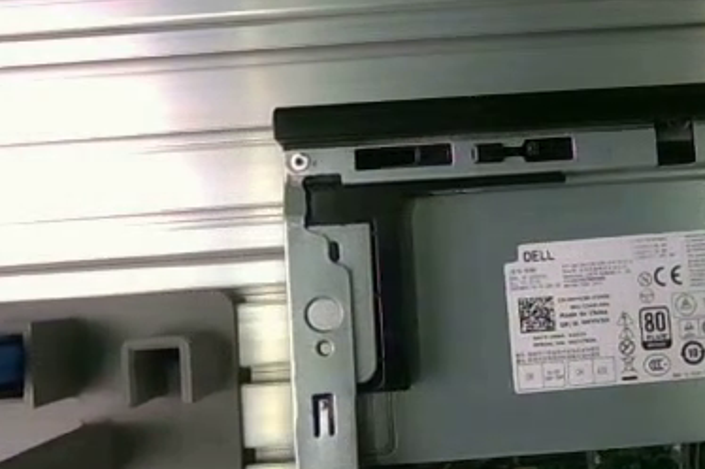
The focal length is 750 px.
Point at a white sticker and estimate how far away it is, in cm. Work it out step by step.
Position in the image: (636, 307)
Edge pixels: (635, 235), (648, 382)
Size in pixels = √((648 − 635)² + (382 − 235)²) = 148 px
Real size ≈ 4.2 cm
Depth = focal length × real size / size in pixels = 750 × 4.2 / 148 = 21.3 cm
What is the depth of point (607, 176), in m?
0.213
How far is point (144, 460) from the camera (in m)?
0.360
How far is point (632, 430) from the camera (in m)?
0.214
